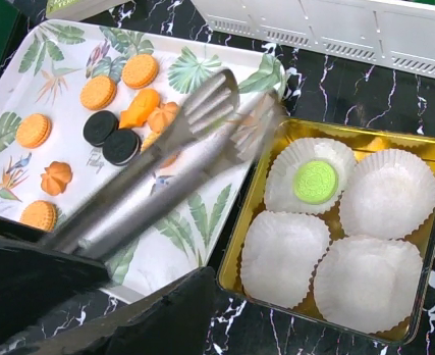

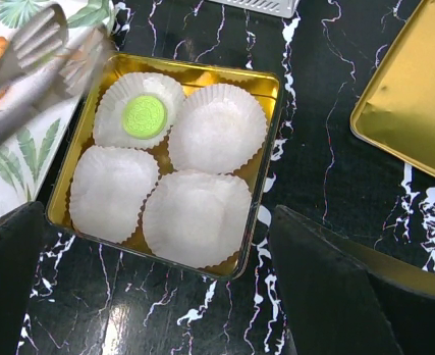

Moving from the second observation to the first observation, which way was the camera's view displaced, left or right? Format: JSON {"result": "left"}
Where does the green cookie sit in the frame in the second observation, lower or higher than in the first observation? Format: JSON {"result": "higher"}
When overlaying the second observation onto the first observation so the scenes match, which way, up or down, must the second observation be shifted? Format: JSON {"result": "down"}
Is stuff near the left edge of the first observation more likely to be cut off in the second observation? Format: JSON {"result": "yes"}
